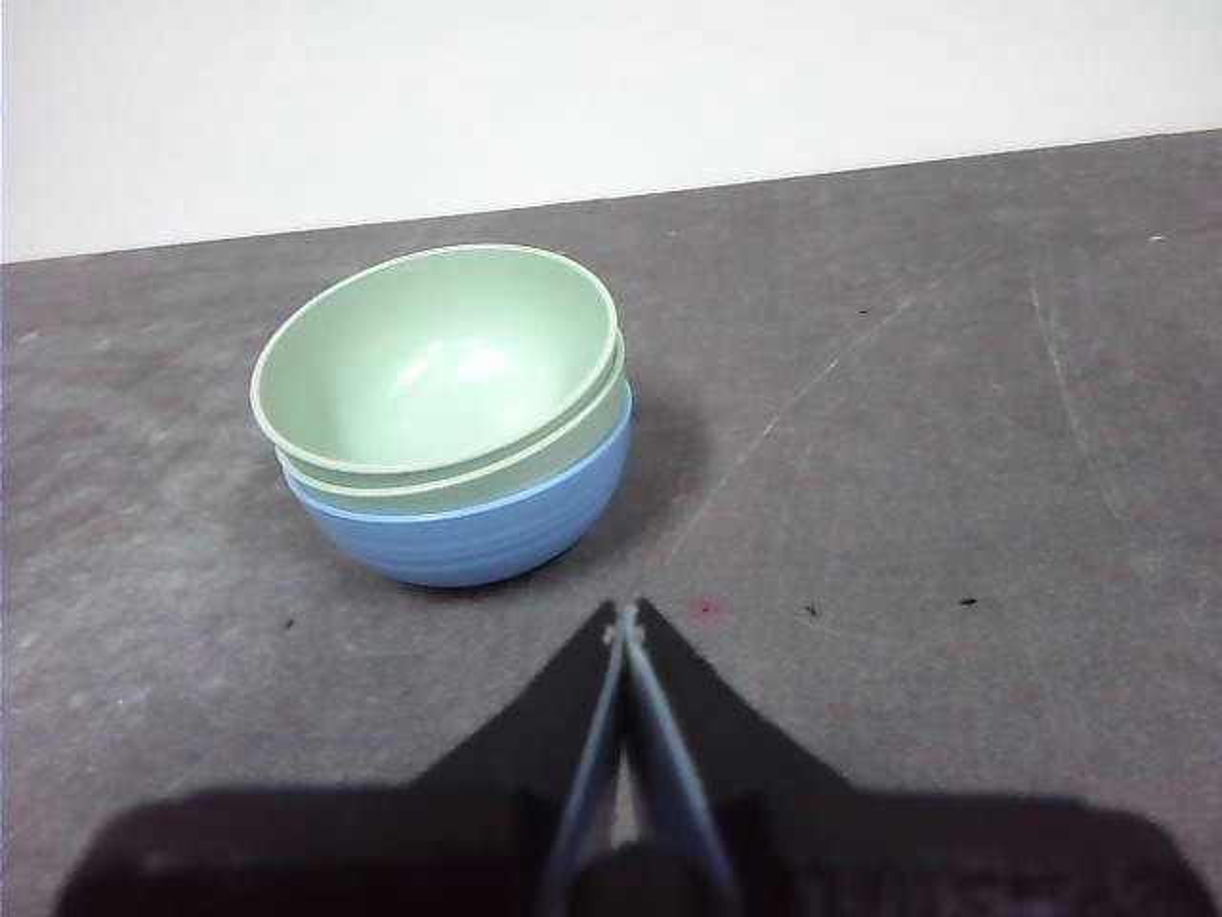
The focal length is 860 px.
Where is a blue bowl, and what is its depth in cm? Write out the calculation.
Position in the image: (472, 545)
Opposite edges: (333, 540), (621, 472)
Size in pixels = √((621 - 333)² + (540 - 472)²) = 296 px
Physical size ≈ 10.5 cm
Depth = focal length · physical size / size in pixels = 860 · 10.5 / 296 = 30.5 cm
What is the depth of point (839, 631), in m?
0.293
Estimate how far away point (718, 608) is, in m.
0.310
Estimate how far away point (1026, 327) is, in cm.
45.7
